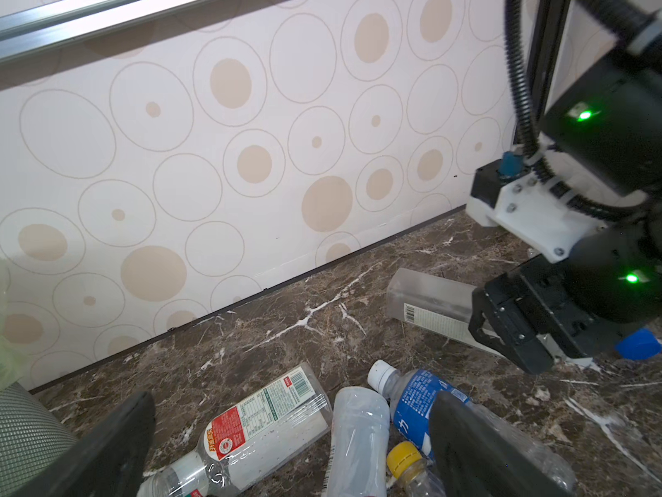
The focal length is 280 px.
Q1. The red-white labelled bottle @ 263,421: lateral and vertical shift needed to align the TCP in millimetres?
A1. 28 millimeters to the left and 184 millimeters down in the tool frame.

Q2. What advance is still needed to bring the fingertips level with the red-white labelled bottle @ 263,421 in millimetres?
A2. 114 millimeters forward.

